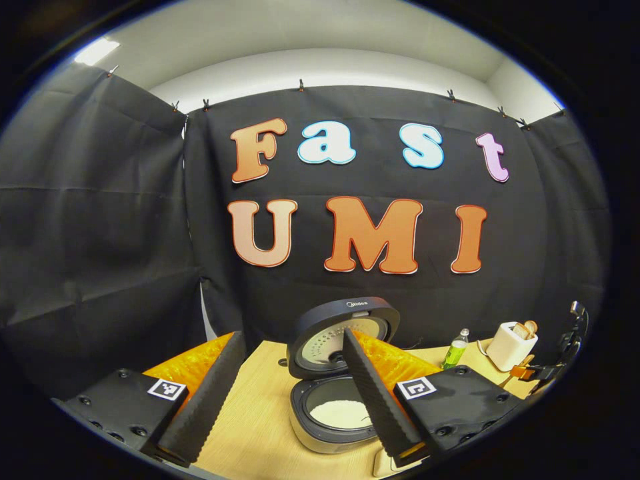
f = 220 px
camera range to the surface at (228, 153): 0.849 m
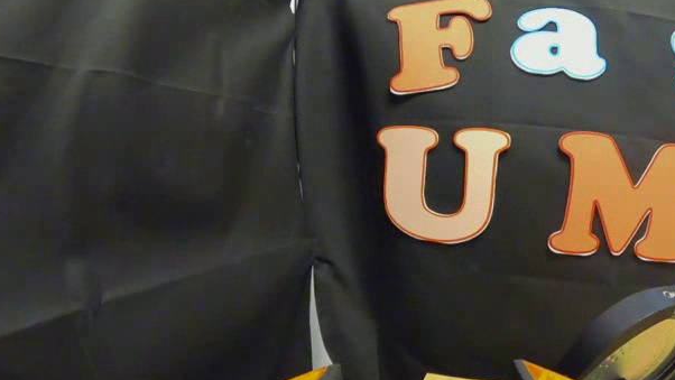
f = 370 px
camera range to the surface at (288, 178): 0.964 m
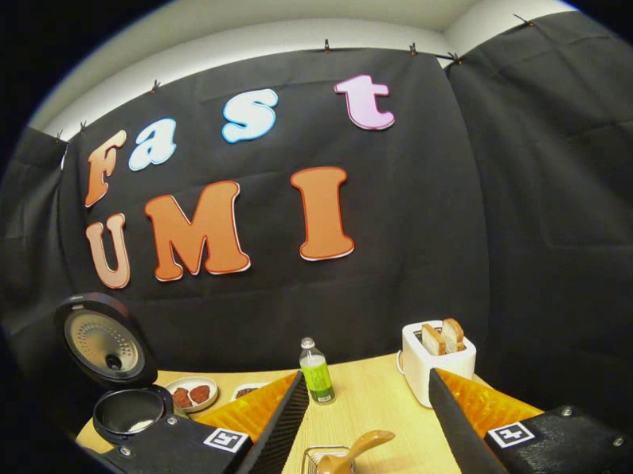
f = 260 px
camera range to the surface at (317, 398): 0.496 m
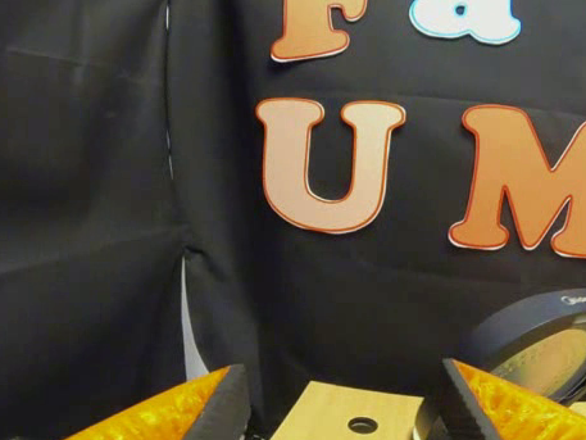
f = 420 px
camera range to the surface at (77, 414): 0.639 m
